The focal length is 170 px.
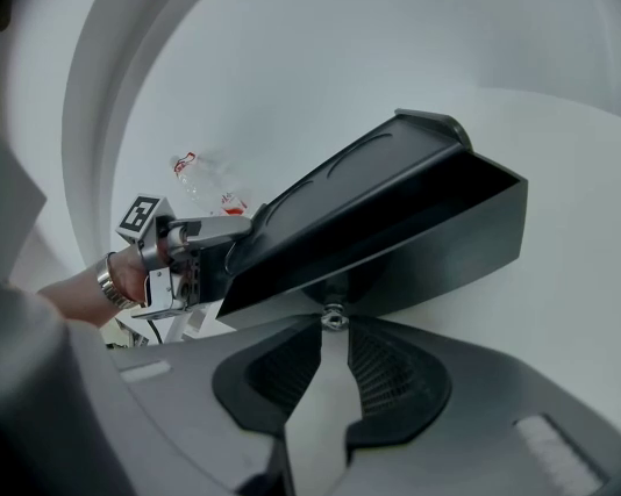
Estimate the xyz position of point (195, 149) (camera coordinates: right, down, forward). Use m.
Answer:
(-0.303, -0.245, 0.379)

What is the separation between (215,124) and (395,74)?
0.412m

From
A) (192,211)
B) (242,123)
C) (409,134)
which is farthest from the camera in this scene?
(192,211)

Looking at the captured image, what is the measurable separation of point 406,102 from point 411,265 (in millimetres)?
379

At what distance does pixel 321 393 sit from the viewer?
11.5 centimetres

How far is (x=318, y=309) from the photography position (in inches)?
5.12

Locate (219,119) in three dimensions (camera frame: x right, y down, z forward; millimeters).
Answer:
(-220, -289, 327)

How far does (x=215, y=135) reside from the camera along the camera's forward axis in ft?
1.163

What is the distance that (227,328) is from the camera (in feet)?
0.974

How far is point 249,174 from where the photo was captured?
42.0 cm

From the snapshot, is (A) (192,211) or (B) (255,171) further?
(A) (192,211)

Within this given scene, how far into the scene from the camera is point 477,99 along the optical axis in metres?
0.173

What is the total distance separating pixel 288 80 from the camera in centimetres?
26.6

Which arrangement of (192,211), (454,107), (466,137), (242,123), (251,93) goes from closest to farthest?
1. (466,137)
2. (454,107)
3. (251,93)
4. (242,123)
5. (192,211)

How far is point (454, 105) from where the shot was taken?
21.6 centimetres

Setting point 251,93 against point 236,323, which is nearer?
point 236,323

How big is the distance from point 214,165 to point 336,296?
0.466 m

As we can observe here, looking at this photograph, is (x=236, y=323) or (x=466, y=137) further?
(x=236, y=323)

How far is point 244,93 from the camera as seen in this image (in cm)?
28.8

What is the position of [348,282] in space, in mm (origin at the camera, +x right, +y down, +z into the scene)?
(24, 22, 109)

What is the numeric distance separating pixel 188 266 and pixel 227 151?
0.314 meters

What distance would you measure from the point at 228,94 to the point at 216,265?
36.3 cm

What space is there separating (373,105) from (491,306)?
0.393 m
